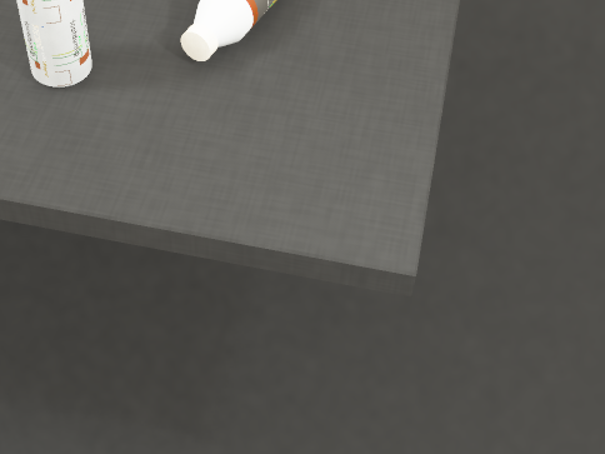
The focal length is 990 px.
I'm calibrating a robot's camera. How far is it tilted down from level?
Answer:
approximately 50°
